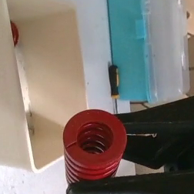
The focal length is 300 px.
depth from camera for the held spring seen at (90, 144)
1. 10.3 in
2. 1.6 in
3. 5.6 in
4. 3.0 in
3.
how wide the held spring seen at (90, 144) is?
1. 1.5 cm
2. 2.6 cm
2.
